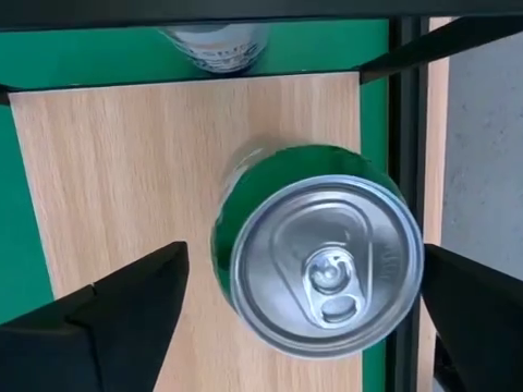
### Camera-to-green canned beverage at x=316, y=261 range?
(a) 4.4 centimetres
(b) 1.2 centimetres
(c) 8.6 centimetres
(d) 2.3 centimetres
c

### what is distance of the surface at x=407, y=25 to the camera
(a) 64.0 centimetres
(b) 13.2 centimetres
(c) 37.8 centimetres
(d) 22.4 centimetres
d

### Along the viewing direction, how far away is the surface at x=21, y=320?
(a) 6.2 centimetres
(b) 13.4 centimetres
a

